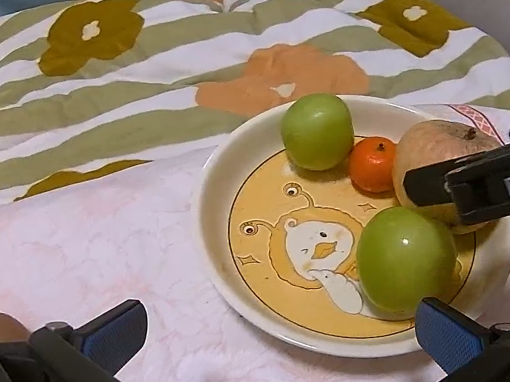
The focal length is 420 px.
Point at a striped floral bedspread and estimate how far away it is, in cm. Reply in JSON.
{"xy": [38, 100], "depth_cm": 68.8}
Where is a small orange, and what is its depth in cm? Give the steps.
Location: (370, 163)
Endpoints: (369, 192), (373, 136)
Span in pixels = √((373 − 369)² + (192 − 136)²) = 56 px
Real span ≈ 3.7 cm
Depth = focal length × real span / span in pixels = 420 × 3.7 / 56 = 27.8 cm
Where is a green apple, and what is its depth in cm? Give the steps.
Location: (317, 127)
Endpoints: (310, 94), (323, 169)
Span in pixels = √((323 − 310)² + (169 − 94)²) = 76 px
Real span ≈ 5.2 cm
Depth = focal length × real span / span in pixels = 420 × 5.2 / 76 = 28.7 cm
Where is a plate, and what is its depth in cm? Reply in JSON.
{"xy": [267, 216], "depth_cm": 27.9}
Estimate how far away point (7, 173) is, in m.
0.611
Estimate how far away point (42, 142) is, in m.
0.639
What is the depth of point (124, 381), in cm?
21.4
